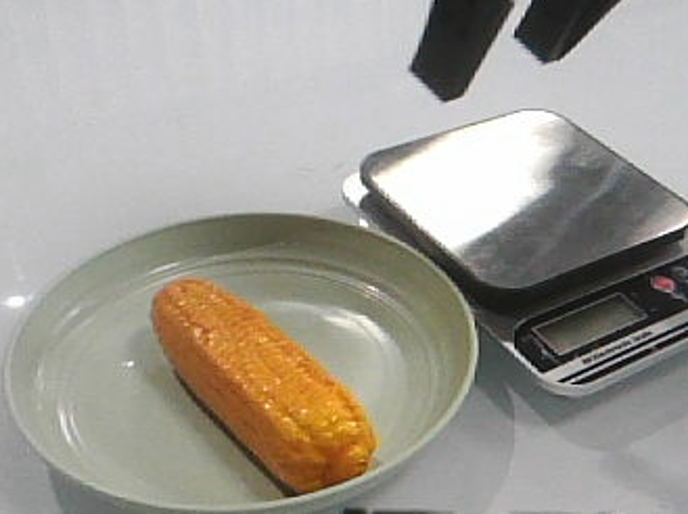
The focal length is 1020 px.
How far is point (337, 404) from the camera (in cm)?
39.1
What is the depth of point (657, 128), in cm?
68.0
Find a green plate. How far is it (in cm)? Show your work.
Location: (97, 402)
Edge pixels: (8, 389), (476, 346)
Size in the image = sqrt((476 - 8)^2 + (389 - 346)^2) = 470 px
Actual size ≈ 19.1 cm
Depth = focal length * actual size / size in the image = 1020 * 19.1 / 470 = 41.5 cm
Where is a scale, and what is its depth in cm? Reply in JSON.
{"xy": [580, 262], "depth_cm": 48.8}
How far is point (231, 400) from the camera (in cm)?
40.1
